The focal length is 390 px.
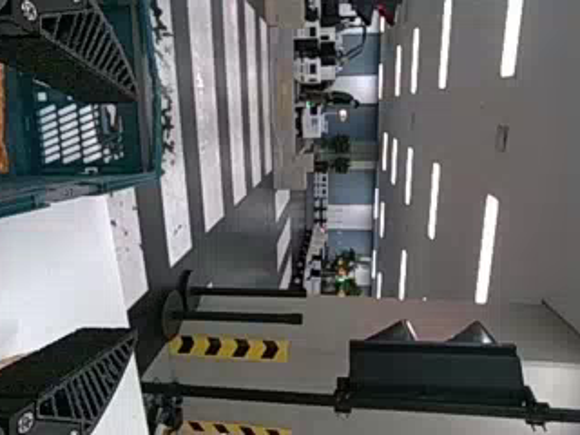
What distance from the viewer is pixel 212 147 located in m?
3.489

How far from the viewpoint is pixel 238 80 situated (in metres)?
4.301

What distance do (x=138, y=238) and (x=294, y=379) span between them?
1.341m

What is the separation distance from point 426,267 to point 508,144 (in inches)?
135.17

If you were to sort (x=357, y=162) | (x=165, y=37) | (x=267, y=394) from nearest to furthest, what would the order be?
(x=267, y=394) < (x=165, y=37) < (x=357, y=162)

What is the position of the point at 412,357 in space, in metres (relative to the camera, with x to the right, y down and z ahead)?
(0.532, 0.613, 1.717)

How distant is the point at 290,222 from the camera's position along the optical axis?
363.58 inches

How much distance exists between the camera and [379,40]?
483.34 inches

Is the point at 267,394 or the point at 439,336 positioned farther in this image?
the point at 439,336

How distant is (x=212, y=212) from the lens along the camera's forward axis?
3.520m

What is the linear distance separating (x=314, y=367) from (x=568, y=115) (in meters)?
2.447

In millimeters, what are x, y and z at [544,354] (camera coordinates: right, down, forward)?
(1539, 830, 2383)

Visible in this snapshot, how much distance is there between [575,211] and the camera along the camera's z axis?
2.646 metres

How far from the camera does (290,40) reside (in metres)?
7.283

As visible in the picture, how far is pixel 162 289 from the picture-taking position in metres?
2.515

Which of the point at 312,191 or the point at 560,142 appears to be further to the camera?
the point at 312,191

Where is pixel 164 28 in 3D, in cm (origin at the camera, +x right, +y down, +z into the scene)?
(-80.3, -120.8, 247.3)

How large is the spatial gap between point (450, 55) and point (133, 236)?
522.2 centimetres

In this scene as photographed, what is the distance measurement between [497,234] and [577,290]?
4.350ft

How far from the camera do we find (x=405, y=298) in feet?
27.706

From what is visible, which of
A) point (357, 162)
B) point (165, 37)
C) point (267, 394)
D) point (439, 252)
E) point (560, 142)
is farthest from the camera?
point (357, 162)

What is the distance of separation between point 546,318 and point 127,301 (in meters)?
2.786

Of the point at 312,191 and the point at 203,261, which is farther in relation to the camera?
the point at 312,191
